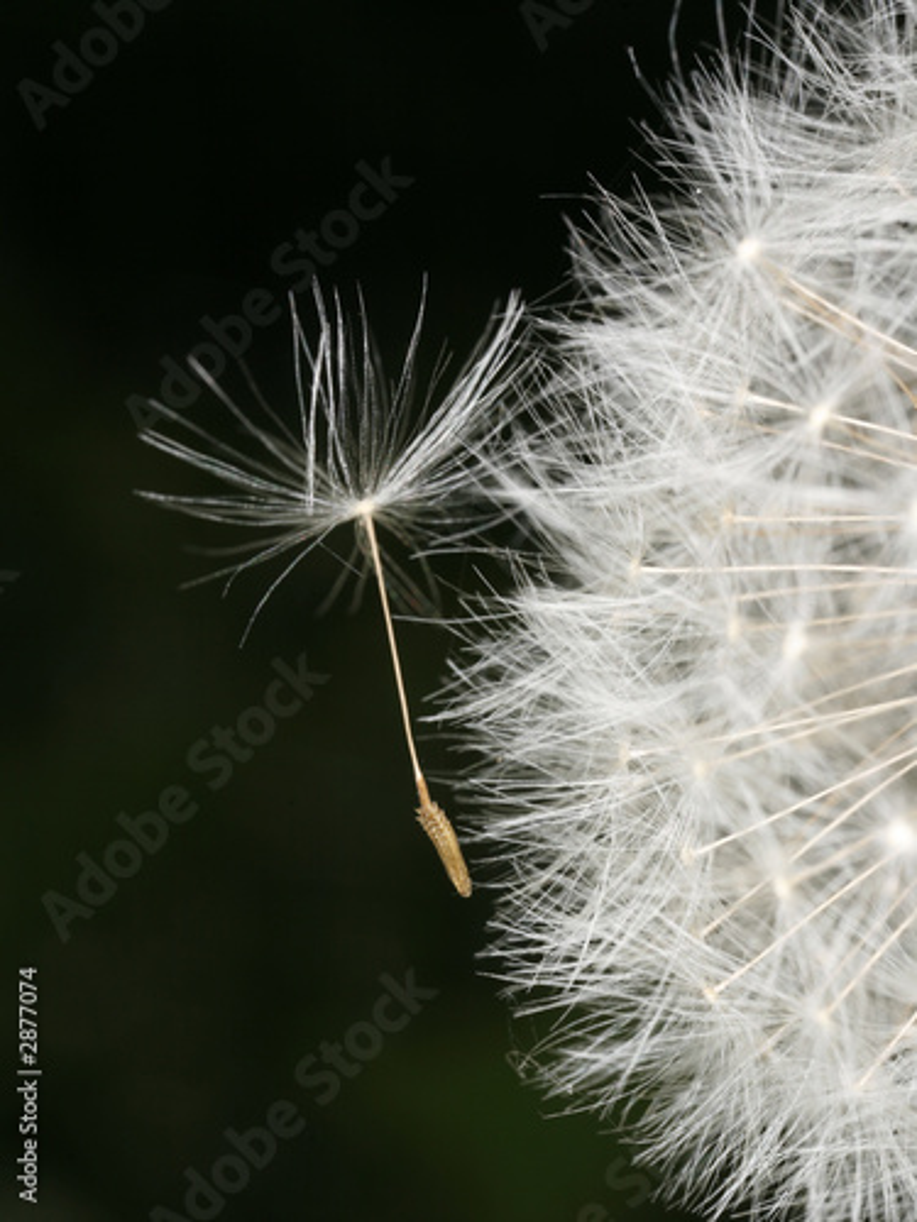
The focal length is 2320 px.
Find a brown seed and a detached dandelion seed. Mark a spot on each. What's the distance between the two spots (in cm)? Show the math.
Brown seed: at (446, 844), depth ≈ 6.4 cm
Detached dandelion seed: at (348, 472), depth ≈ 6.4 cm
Offset across the image ≈ 1.1 cm
Depth offset = 6.4 - 6.4 = 0.0 cm
Distance = √(offset across the image² + depth offset²) = √(1.1² + 0.0²) = 1.1 cm
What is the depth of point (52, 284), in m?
0.077
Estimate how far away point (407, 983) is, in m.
0.077
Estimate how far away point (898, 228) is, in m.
0.059
